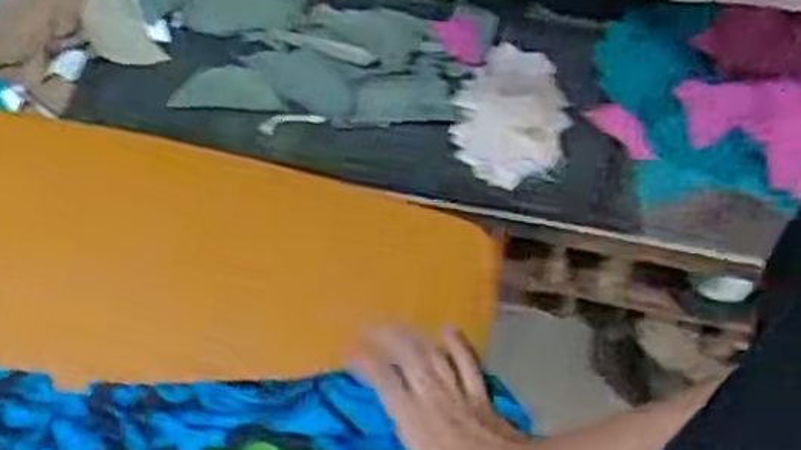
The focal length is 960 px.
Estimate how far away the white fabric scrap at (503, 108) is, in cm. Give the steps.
Endpoints: (508, 43), (508, 190)
Physical span: about 13.7 cm
Span in the image = 190 - 43 = 147 px
Distance = focal length * physical span / span in the image = 960 * 13.7 / 147 = 89.5 cm
